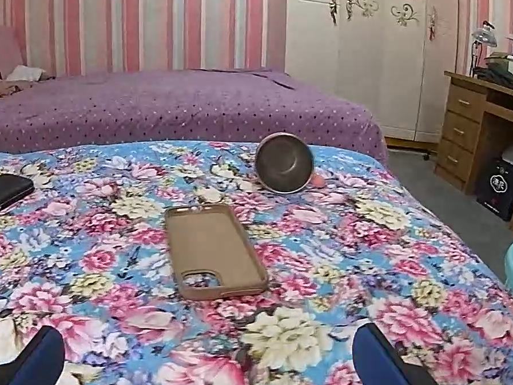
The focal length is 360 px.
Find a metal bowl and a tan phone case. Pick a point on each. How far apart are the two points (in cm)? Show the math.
Metal bowl: pixel (284, 162), depth ≈ 45.9 cm
Tan phone case: pixel (214, 251), depth ≈ 33.2 cm
Gap in the image plane ≈ 14.7 cm
Depth gap = 45.9 - 33.2 = 12.7 cm
Distance = sqrt(gap in the image plane^2 + depth gap^2) = sqrt(14.7^2 + 12.7^2) = 19.4 cm
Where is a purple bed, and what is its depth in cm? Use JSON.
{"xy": [138, 112], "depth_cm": 109.3}
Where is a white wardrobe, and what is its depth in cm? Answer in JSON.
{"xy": [361, 38], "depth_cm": 216.2}
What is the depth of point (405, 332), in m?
0.239
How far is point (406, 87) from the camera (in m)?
2.332
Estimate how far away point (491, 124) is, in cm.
156.6
